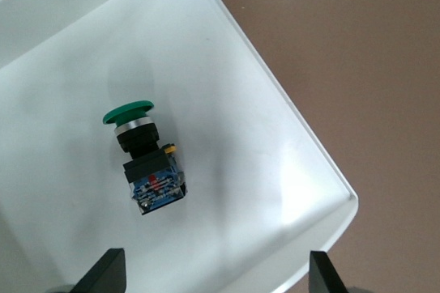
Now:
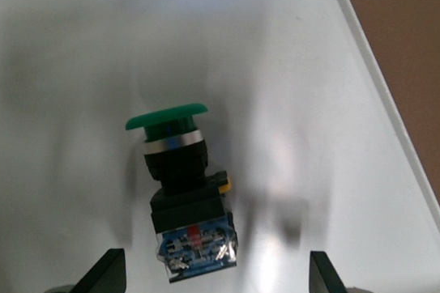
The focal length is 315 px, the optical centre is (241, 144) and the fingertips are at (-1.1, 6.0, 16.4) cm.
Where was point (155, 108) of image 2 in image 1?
[118, 106]
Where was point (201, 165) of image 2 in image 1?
[151, 137]
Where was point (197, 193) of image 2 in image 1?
[151, 154]
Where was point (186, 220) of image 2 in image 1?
[146, 172]
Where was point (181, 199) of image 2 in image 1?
[142, 159]
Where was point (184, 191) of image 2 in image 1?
[143, 154]
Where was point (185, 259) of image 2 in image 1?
[150, 198]
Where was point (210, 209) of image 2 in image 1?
[160, 163]
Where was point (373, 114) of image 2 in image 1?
[268, 91]
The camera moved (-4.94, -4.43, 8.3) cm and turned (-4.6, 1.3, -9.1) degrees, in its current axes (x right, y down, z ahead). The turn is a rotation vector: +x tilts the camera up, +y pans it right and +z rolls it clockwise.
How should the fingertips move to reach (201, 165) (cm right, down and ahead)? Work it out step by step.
In image 1: (151, 137)
Lens distortion: small
Without the rotation = (151, 137) rotated by (4.6, -1.3, 9.1) degrees = (147, 97)
Parallax in y = 97 − 165 = -68 px
Pixels from centre = 97 − 144 = -47 px
Depth = (focal length × move down − pixels from centre × move ahead) / parallax = (315 × (-4.43) − (-47) × 8.3) / (-68) = (-1395.45 − (-390.1)) / (-68) = -1005.35 / (-68) = 14.8 cm
Right of the camera = (x − centre x) × depth / focal length = (201 − 241) × 14.8 / 315 = -1.9 cm
Down from the camera = (y − centre y) × depth / focal length = (165 − 144) × 14.8 / 315 = 1.0 cm
From the fingertips = (right, down, depth) − fingertips = (-1.9, 1.0, 14.8) − (-1.1, 6.0, 16.4) = (-0.8, -5.0, -1.6) cm
Between the fingers? no
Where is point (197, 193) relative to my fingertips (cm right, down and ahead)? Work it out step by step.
In image 1: (151, 154)
Lens distortion: small
Without the rotation = (151, 154) rotated by (4.6, -1.3, 9.1) degrees = (145, 114)
Parallax in y = 114 − 193 = -79 px
Pixels from centre = 114 − 144 = -30 px
Depth = (focal length × move down − pixels from centre × move ahead) / parallax = (315 × (-4.43) − (-30) × 8.3) / (-79) = (-1395.45 − (-249)) / (-79) = -1146.45 / (-79) = 14.5 cm
Right of the camera = (x − centre x) × depth / focal length = (197 − 241) × 14.5 / 315 = -2.0 cm
Down from the camera = (y − centre y) × depth / focal length = (193 − 144) × 14.5 / 315 = 2.3 cm
From the fingertips = (right, down, depth) − fingertips = (-2.0, 2.3, 14.5) − (-1.1, 6.0, 16.4) = (-0.9, -3.7, -1.9) cm
Between the fingers? no
